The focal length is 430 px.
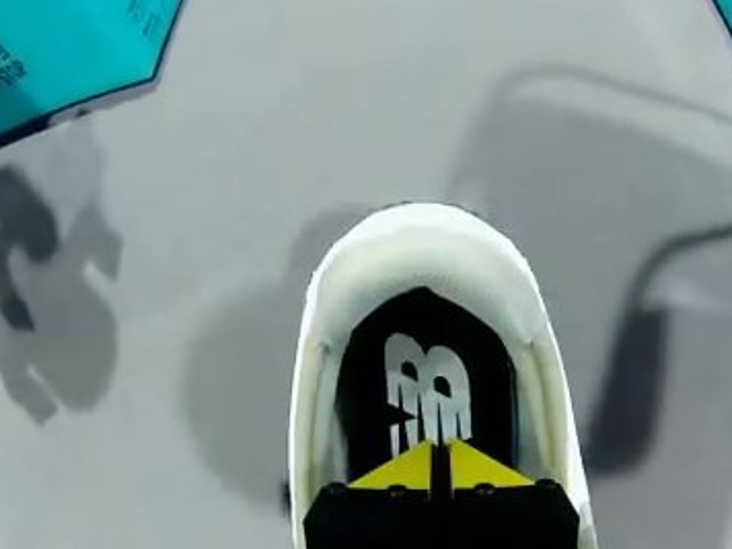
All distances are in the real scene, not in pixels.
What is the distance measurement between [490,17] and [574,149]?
0.10 metres

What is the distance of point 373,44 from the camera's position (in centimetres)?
22.3

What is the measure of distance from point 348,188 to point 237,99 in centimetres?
8.9

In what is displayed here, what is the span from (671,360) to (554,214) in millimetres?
95

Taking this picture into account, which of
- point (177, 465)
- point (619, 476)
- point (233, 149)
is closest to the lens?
point (619, 476)

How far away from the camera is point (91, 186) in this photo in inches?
9.02

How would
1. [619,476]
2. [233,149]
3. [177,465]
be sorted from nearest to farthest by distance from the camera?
[619,476] → [177,465] → [233,149]

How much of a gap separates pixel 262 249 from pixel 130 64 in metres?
0.15

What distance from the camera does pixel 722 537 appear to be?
14.6 centimetres

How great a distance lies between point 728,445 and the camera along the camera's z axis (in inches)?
6.22

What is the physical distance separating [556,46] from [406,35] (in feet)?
0.29

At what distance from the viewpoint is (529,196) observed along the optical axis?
0.20 metres

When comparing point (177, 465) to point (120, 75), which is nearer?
point (177, 465)

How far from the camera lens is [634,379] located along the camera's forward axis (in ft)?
0.57

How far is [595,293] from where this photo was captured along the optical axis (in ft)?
0.60

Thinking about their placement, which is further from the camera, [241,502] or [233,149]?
[233,149]

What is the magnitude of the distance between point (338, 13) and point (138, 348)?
0.22 meters

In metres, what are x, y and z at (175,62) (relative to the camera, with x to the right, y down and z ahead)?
(-0.128, -0.134, 0.239)

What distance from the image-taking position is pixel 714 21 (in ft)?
0.68

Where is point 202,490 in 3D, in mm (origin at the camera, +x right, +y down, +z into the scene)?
(-85, 105, 188)

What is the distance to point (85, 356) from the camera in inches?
8.21

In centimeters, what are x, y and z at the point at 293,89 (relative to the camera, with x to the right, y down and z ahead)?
(-4.3, -10.1, 22.3)

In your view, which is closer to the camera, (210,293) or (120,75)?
(210,293)
